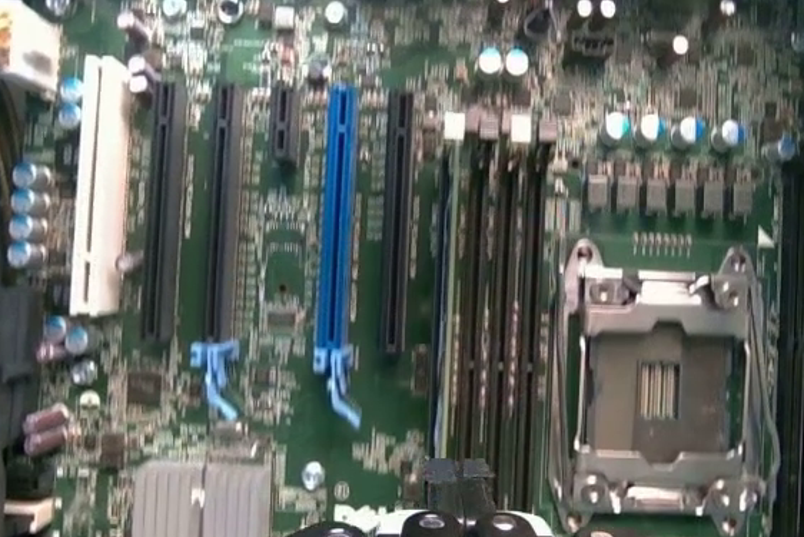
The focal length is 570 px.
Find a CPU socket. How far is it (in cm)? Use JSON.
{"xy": [667, 441], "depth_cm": 19.9}
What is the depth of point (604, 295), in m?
0.197
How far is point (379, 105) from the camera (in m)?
0.203
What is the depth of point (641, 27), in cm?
20.5
